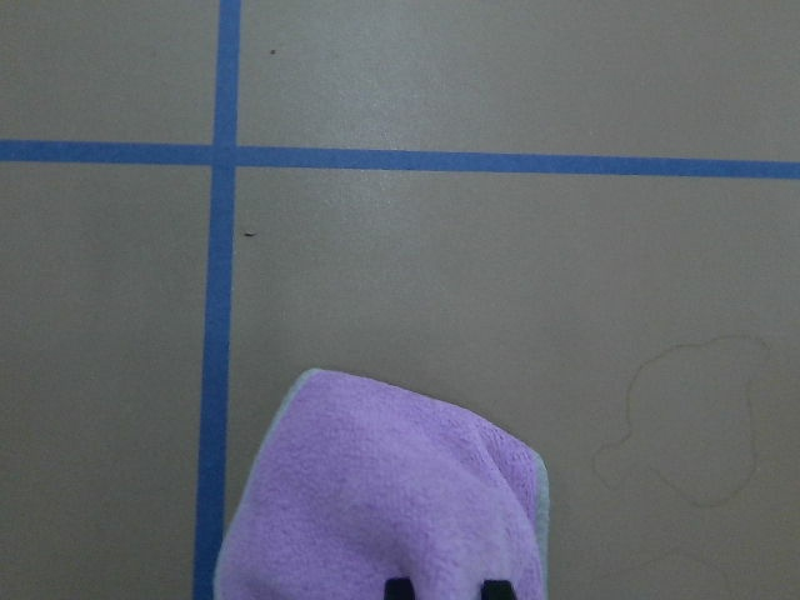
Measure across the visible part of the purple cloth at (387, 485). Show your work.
Real size ≈ 11.3 cm
Edges: (246, 485), (546, 485)
Size in the image = 546 − 246 = 300 px
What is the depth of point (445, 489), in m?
0.191
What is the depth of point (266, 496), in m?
0.199
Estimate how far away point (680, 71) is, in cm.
31.5
